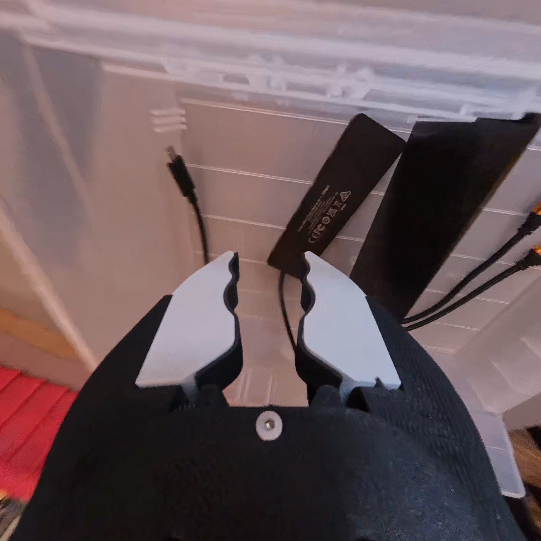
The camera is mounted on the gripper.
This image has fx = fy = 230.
### how far the spot at (313, 248) from the spot at (472, 334)
I need it in cm. Digits only.
17.6

### Which of the spot at (472, 334) and the spot at (313, 248) is at the greater distance from the camera?
spot at (472, 334)

### I need to know: is the spot at (126, 470) nearer the camera than the spot at (67, 282) is? Yes or no?
yes

### For the spot at (122, 226) and the spot at (56, 427), which is farther from the camera?
spot at (56, 427)

### What's the depth to the spot at (186, 237) (cm)? Digits only.
18.4

### What is the Euclidean distance between the spot at (67, 282) and the spot at (126, 470) (cm)? Digits only.
27.2

### Distance between the spot at (186, 237) and the spot at (56, 427) please
I need it in cm. Digits only.
34.8

